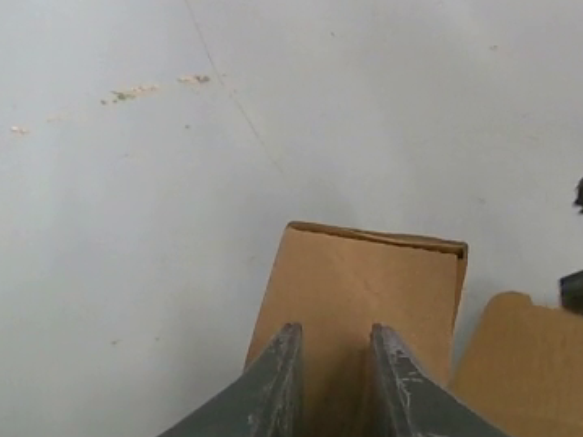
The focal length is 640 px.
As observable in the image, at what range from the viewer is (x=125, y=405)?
238mm

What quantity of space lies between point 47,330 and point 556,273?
215 millimetres

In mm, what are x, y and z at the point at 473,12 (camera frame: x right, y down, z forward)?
(116, -131, 400)

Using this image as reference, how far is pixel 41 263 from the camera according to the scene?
0.281 m

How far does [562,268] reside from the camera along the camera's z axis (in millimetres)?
270

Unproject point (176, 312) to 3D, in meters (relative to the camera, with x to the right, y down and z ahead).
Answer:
(-0.047, 0.040, 0.264)

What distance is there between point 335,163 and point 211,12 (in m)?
0.150

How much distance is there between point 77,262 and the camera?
281mm

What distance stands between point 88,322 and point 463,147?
0.197m

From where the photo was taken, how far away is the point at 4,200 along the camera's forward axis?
1.003ft

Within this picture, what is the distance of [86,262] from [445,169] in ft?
0.570

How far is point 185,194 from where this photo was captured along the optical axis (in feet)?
1.001

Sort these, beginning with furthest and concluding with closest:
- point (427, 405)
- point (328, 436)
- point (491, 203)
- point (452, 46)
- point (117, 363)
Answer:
point (452, 46)
point (491, 203)
point (117, 363)
point (328, 436)
point (427, 405)

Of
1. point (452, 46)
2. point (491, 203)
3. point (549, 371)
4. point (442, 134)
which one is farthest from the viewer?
point (452, 46)

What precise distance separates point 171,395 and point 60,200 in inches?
4.59

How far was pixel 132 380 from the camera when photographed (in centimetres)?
24.5

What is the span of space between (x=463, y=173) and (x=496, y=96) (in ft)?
0.215

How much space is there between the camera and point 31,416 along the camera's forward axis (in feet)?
0.776

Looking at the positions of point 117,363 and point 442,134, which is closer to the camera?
point 117,363

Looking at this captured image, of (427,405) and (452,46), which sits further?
(452,46)

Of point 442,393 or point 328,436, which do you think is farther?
point 328,436

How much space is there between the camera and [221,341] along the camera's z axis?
0.254 meters

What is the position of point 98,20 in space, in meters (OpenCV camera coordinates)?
(-0.117, -0.120, 0.397)
